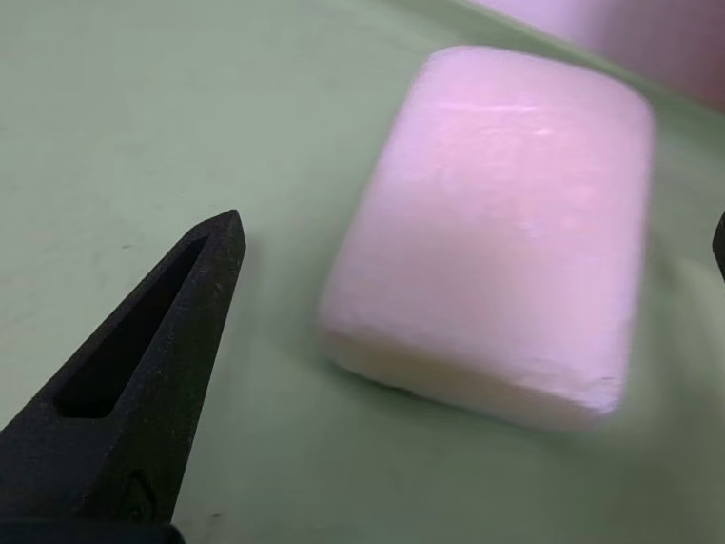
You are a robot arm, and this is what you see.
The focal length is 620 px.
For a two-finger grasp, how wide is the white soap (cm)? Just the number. 5.9
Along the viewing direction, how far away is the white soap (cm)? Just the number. 11.9
